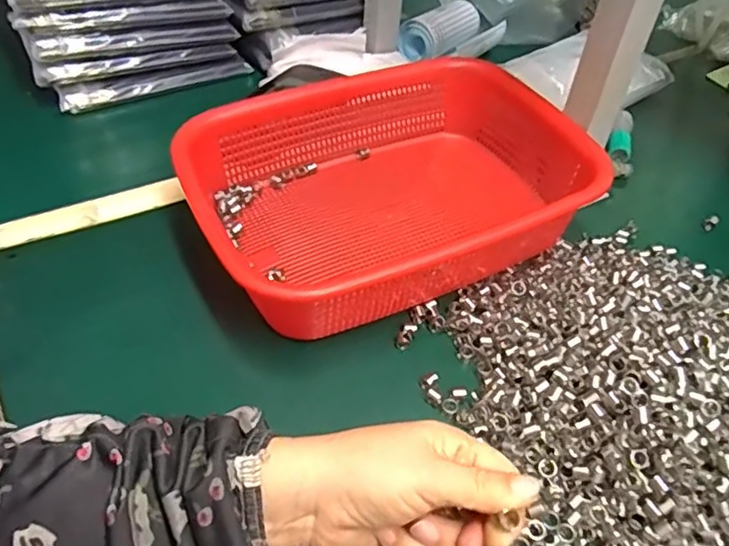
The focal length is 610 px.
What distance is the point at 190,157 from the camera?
1.489ft

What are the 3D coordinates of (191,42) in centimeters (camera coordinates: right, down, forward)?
(-17.5, -23.4, 62.3)

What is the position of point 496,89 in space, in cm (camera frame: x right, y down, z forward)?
(11.4, -15.9, 52.1)

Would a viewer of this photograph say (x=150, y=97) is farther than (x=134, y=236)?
Yes

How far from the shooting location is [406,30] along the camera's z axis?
0.70 m

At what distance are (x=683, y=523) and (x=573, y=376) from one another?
0.10m

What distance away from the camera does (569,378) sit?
36.5 centimetres

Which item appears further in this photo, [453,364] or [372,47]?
[372,47]

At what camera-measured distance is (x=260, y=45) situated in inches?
25.78

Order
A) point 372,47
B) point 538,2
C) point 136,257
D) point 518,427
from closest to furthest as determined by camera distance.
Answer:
point 518,427 < point 136,257 < point 372,47 < point 538,2

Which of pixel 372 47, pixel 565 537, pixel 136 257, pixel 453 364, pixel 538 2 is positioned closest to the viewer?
pixel 565 537

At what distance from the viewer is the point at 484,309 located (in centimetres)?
42.5

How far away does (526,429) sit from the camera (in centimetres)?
35.3

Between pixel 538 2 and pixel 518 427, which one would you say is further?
pixel 538 2

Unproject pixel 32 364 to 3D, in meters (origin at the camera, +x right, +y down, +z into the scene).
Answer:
(-0.207, 0.058, 0.387)

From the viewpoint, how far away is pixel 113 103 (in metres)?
0.61

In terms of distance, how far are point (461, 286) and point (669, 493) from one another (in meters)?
0.18

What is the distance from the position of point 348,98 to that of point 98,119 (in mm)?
277

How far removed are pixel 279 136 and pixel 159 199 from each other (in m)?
0.11

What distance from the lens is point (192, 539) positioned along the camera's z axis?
0.26 meters

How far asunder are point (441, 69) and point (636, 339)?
0.29 metres

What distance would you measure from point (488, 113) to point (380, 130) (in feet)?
0.32

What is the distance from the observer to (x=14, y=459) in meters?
0.27
